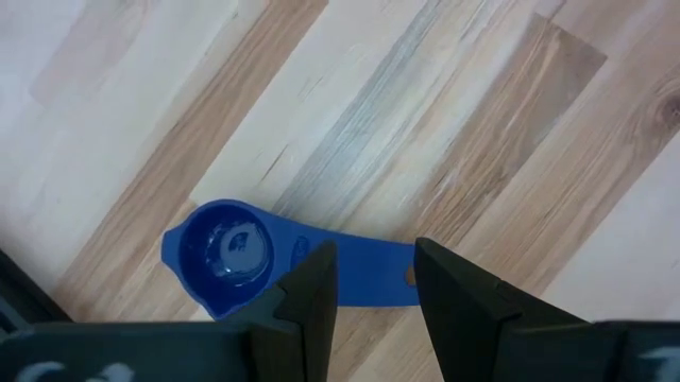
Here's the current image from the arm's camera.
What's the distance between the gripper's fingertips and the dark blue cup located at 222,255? Roughly 10.4 centimeters
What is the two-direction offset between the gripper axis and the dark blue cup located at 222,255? Left by 7.4 centimeters, down by 3.7 centimeters
